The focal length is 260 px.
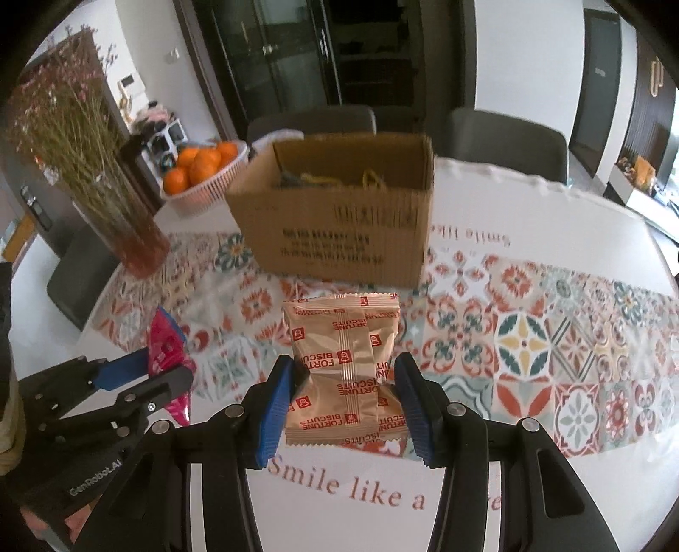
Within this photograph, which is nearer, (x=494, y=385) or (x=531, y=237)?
(x=494, y=385)

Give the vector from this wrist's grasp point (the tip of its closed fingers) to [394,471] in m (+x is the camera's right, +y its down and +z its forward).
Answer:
(0.052, 0.149, 0.094)

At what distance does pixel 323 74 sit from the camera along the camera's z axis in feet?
3.55

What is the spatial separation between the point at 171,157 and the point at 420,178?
6.185 feet

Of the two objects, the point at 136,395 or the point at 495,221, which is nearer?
the point at 136,395

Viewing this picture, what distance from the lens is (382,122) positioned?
2.34 m

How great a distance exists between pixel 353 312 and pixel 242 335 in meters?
0.27

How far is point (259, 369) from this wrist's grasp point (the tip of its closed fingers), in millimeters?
219

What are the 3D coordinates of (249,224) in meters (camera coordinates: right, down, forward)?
(-0.117, -0.084, 0.305)

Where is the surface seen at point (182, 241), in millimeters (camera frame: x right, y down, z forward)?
(-358, -114, 497)

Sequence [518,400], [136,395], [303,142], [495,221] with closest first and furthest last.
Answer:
[136,395] < [518,400] < [303,142] < [495,221]

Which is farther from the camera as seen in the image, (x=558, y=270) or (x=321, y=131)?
(x=321, y=131)

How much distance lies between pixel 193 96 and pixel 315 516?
2.05 metres

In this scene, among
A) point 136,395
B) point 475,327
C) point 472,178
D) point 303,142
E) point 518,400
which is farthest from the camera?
point 472,178

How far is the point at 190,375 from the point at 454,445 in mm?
147

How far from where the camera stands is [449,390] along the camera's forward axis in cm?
26.3

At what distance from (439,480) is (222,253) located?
19.02 inches

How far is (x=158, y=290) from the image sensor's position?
42.4 centimetres

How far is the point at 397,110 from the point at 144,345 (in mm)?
3290

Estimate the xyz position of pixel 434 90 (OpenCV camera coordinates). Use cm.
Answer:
(52.9, -117.1, 111.6)

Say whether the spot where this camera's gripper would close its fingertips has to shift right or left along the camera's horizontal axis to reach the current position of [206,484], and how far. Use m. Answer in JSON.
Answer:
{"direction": "left", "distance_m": 0.035}

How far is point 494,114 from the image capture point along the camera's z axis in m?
0.47

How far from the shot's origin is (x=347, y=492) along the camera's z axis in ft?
0.71

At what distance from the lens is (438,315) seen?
31.7 cm

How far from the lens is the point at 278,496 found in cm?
21.8

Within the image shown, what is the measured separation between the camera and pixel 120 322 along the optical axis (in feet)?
1.30

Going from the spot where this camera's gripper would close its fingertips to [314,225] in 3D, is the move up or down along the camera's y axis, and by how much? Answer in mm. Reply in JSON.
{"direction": "up", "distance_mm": 110}
